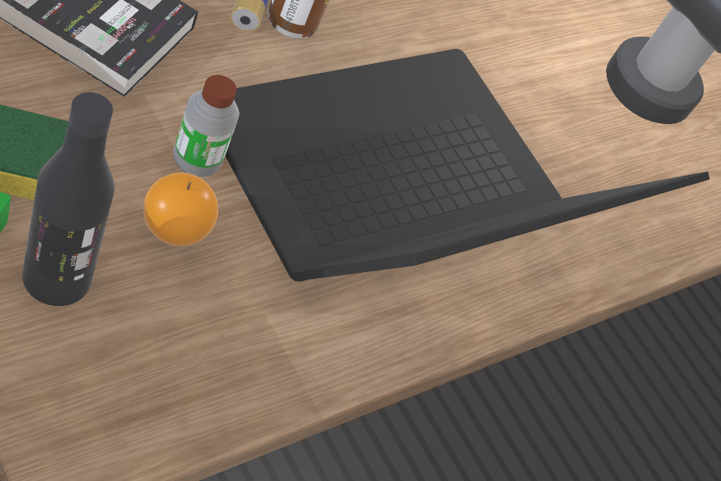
Tell me the distance from the camera to the laptop near column 395, row 167.
=> 1218 millimetres
does the bottle near column 70, row 207 sit closer to the lens than the spot at column 233, row 116 does
Write 1 for yes and 0 for no.
=> 1
What depth does the camera see the spot at column 289, row 258 at?
=> 1108 millimetres
Estimate the distance from the camera to the spot at column 437, row 158.
=> 1246 millimetres
Compute the depth of the spot at column 679, row 164 in camera coordinates.
=> 1385 millimetres
Ranking the spot at column 342, row 270 and the spot at column 265, row 86 by distance from the camera, which comes out farther?
=> the spot at column 265, row 86
the depth at the spot at column 286, row 238?
=> 1121 millimetres
